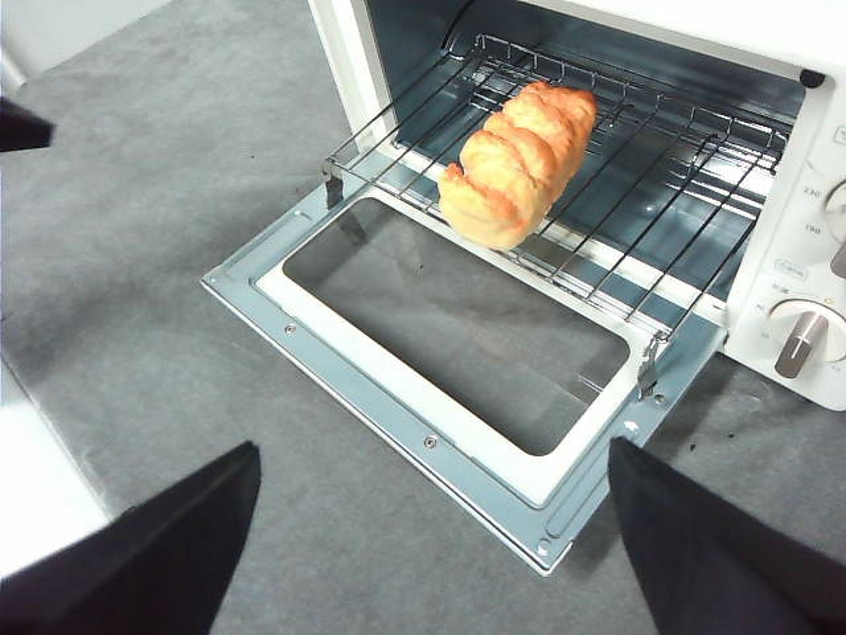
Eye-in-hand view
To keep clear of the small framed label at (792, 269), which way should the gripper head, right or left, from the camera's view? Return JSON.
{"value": "left"}
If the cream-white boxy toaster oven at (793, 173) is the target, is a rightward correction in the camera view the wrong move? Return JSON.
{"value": "no"}
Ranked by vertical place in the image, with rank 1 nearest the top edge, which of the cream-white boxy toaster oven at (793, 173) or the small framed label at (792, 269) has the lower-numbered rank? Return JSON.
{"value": "the cream-white boxy toaster oven"}
